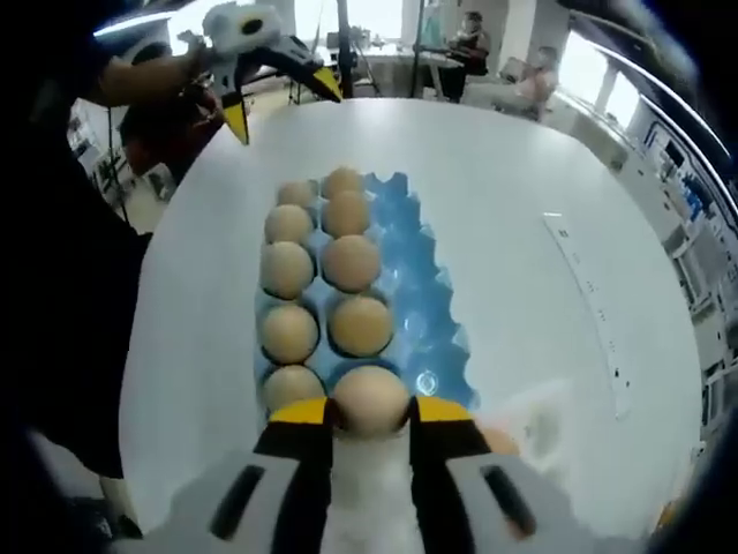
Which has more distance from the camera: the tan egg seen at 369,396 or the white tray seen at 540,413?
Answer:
The white tray.
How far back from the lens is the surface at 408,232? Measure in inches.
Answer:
About 8.1 inches.
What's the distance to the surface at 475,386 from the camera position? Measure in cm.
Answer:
About 16.2 centimetres.
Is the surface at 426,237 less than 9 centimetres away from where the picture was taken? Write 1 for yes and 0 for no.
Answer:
0
